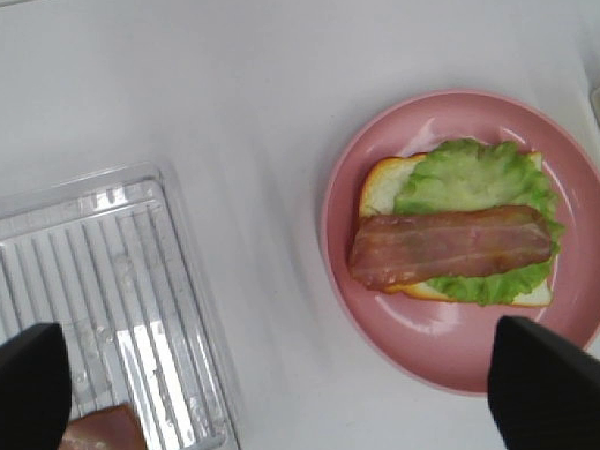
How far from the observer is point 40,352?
105mm

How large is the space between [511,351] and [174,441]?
1.034 feet

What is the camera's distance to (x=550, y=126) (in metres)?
0.406

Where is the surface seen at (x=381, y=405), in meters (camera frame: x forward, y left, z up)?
(0.402, -0.056, -0.125)

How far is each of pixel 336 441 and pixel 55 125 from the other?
290 millimetres

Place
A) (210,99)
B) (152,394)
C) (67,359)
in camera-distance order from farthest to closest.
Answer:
(210,99), (152,394), (67,359)

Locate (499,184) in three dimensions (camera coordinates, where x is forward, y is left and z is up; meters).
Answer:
(0.400, -0.137, 0.029)

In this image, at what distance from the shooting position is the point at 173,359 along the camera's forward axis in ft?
1.259

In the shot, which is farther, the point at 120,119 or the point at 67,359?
the point at 120,119

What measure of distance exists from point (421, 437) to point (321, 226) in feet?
0.537

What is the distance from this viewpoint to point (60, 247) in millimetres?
381

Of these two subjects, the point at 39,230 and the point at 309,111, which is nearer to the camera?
the point at 39,230

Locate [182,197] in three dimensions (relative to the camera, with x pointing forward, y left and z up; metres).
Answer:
(0.396, 0.082, 0.019)

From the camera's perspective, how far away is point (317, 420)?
1.294ft

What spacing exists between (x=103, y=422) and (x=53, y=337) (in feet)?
0.948

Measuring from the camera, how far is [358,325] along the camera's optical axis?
1.223 feet

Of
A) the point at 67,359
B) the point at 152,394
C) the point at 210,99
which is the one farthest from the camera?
the point at 210,99

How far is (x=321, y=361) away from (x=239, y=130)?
173mm

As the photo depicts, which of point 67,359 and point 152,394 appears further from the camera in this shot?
point 152,394

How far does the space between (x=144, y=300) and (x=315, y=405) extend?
0.449 feet

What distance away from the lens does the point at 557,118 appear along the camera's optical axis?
44.5 centimetres

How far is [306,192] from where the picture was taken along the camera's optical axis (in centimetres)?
40.9

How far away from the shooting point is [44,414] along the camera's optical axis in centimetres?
10.7
